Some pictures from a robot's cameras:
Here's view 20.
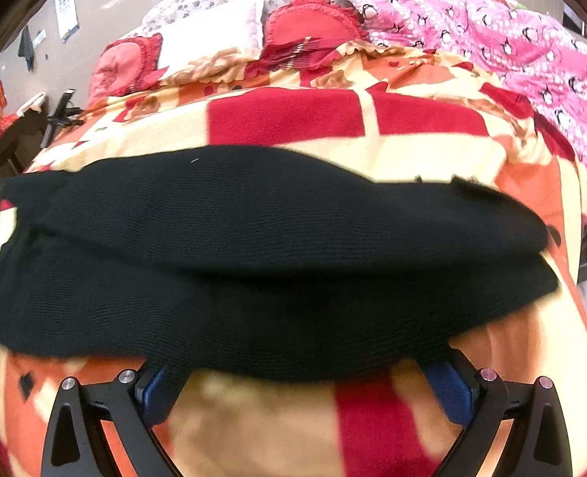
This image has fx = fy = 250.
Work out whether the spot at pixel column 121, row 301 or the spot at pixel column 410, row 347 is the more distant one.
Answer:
spot at pixel column 121, row 301
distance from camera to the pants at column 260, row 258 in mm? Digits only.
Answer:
95
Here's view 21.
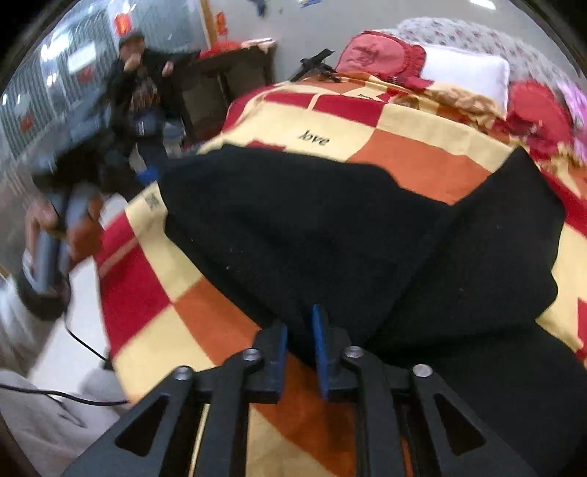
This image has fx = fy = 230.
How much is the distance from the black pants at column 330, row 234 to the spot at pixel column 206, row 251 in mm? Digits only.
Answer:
93
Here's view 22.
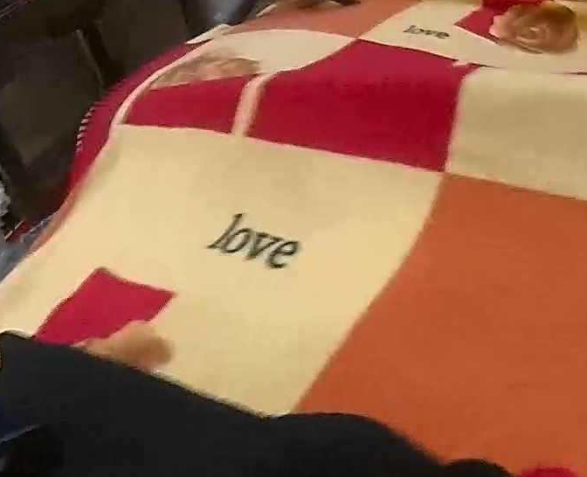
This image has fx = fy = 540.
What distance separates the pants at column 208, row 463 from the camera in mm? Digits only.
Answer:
139
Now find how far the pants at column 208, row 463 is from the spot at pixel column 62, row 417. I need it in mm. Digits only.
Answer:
78
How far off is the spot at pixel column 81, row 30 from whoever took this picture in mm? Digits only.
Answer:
2075
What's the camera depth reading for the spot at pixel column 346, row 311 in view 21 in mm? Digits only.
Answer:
121
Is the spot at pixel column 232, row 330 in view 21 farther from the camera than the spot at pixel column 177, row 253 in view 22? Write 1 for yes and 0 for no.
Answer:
0
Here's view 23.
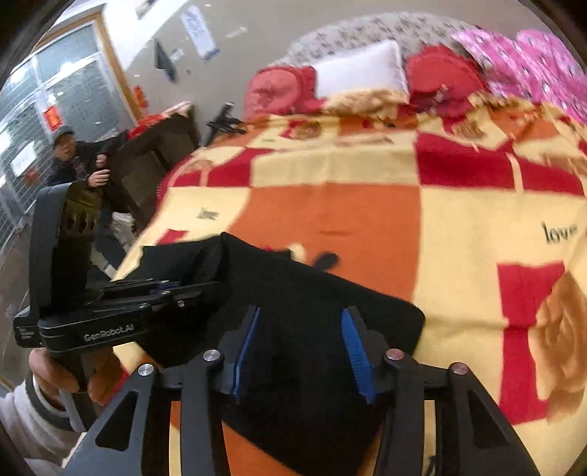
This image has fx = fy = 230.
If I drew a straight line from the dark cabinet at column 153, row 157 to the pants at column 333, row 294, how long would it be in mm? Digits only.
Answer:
2659
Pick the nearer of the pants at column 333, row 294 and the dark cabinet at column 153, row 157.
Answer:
pants
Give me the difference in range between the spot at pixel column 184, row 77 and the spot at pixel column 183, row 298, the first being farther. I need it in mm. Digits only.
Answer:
1224
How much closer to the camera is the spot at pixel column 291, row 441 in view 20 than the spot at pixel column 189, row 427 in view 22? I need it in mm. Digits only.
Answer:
77
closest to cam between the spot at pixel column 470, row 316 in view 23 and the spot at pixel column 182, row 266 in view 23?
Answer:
spot at pixel column 470, row 316 in view 23
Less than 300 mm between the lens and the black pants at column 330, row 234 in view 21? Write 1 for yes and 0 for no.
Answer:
1
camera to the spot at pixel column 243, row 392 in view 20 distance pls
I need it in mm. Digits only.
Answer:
90
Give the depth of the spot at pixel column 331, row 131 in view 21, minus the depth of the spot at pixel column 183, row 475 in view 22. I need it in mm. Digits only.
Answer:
156
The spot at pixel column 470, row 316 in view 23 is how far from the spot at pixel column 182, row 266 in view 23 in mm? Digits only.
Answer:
289
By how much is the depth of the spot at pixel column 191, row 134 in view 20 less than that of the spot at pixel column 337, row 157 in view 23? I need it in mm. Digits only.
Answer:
96
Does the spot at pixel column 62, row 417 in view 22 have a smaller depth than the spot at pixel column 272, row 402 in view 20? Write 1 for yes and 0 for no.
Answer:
0
